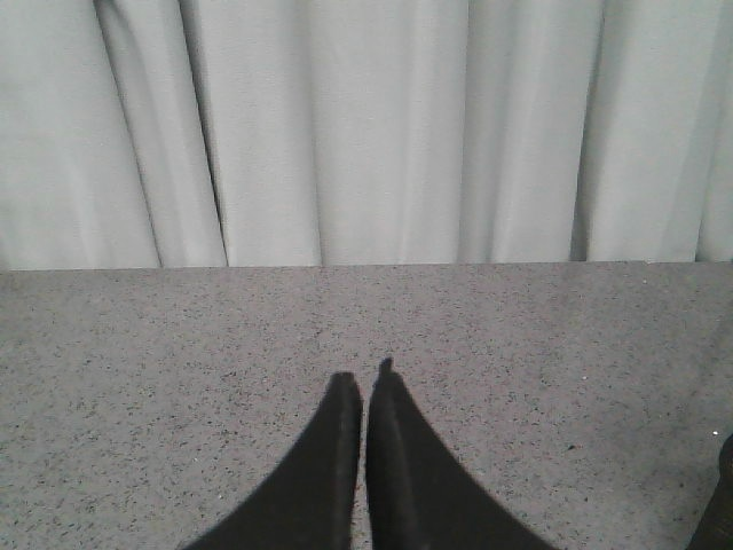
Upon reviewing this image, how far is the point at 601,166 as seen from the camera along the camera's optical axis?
2.070ft

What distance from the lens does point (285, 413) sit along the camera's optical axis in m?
0.44

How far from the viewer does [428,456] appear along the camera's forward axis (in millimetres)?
81

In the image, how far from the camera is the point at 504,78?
0.57m

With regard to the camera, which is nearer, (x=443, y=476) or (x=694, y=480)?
(x=443, y=476)

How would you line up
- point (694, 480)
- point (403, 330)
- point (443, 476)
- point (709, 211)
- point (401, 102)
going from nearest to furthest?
point (443, 476)
point (694, 480)
point (403, 330)
point (401, 102)
point (709, 211)

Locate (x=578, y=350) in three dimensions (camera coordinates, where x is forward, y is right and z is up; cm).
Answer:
(52.2, 19.5, -9.0)

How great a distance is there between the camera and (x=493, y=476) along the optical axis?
1.304ft

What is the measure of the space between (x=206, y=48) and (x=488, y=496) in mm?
522

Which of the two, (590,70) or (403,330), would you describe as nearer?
(403,330)

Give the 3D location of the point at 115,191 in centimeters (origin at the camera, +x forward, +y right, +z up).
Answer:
(58.3, -25.9, 6.2)

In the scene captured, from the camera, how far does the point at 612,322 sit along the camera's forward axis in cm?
56.1

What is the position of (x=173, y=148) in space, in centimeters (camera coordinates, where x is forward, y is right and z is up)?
(56.3, -19.2, 10.3)

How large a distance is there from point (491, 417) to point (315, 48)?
1.266 feet

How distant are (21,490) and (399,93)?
1.500ft

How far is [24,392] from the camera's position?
458 millimetres

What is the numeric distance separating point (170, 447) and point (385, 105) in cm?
37.5

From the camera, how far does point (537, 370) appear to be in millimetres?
496

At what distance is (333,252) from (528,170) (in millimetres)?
239

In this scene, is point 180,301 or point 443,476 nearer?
point 443,476

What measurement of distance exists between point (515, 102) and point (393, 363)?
0.29 meters

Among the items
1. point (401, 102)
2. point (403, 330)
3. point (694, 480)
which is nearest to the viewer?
point (694, 480)

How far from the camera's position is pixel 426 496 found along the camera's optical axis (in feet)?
0.23
